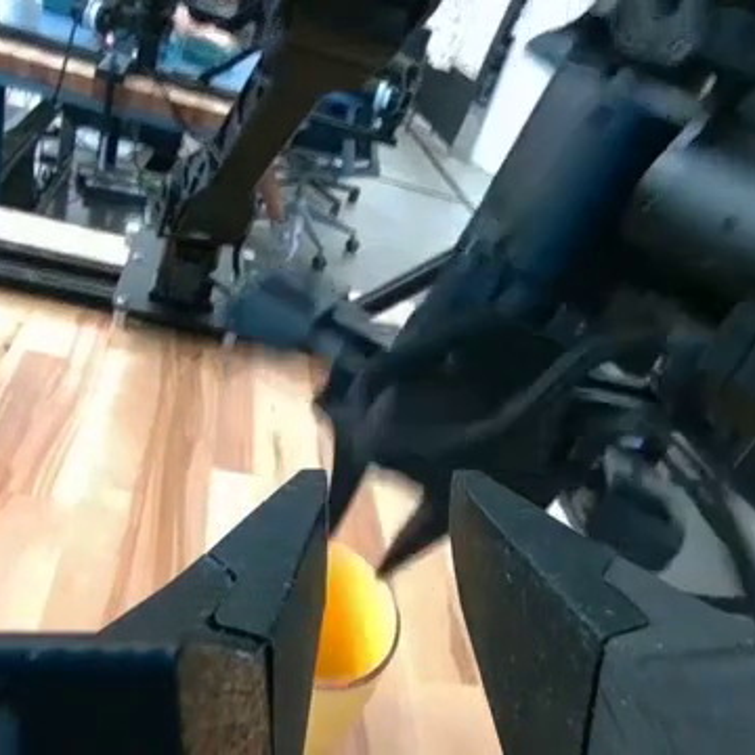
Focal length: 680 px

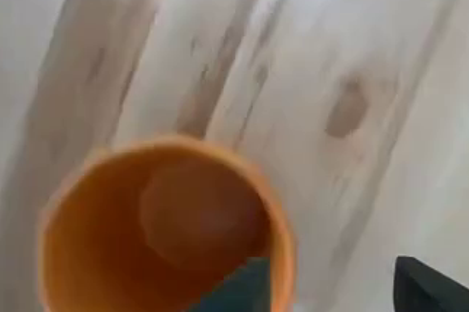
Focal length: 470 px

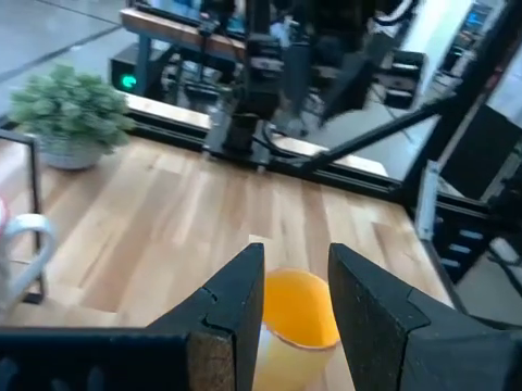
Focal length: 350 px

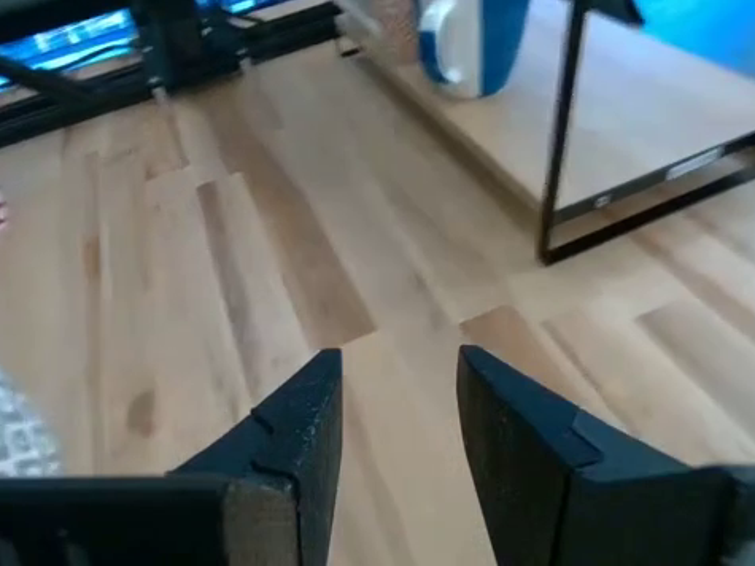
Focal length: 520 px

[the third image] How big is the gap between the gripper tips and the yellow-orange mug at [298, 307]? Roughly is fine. Roughly 0.24 meters.
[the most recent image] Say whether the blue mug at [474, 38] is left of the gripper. No.
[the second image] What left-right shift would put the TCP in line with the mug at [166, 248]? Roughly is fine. 0.08 meters left.
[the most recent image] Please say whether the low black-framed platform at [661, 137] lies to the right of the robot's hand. Yes.
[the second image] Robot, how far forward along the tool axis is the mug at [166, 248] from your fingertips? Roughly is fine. Roughly 0.13 meters.
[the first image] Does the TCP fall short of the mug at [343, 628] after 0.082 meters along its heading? Yes.
